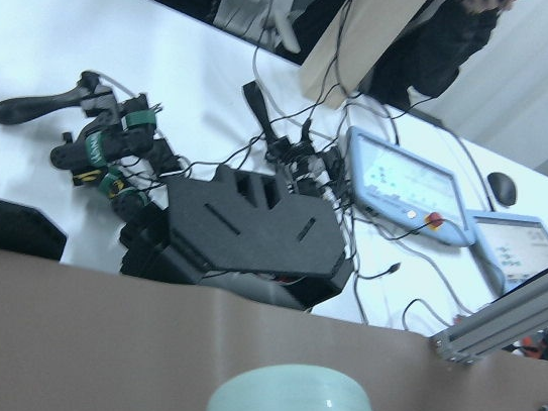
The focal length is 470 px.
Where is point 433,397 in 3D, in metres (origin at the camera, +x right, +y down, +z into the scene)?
(0.194, 0.233, 0.575)

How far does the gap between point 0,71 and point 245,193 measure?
42.1 centimetres

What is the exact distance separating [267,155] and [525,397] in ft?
1.77

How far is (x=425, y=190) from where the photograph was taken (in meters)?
1.01

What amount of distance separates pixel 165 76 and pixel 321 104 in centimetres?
36.7

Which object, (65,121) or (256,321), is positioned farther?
(65,121)

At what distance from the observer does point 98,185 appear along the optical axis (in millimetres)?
623

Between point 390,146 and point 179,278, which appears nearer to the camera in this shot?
point 179,278

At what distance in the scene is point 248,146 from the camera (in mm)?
855

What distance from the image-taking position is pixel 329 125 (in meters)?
1.03

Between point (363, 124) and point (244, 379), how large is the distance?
3.269ft

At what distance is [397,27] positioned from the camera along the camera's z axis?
93.7 cm

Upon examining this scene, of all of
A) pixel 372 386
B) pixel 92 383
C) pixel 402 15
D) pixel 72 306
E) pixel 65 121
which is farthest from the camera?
pixel 402 15

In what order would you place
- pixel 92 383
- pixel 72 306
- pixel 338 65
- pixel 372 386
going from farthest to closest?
1. pixel 338 65
2. pixel 372 386
3. pixel 72 306
4. pixel 92 383

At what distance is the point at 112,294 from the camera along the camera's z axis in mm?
446

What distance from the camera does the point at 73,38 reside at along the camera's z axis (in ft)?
2.63

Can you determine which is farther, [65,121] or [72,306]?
[65,121]

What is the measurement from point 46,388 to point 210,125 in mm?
560

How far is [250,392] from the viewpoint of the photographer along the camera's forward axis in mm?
148

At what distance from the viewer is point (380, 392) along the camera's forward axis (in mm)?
540

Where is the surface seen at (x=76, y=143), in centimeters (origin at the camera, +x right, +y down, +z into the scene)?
(-24.4, -7.6, 57.3)

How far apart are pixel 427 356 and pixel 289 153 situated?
1.313ft

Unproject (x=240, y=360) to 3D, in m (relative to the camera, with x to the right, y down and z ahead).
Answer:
(-0.034, 0.157, 0.475)
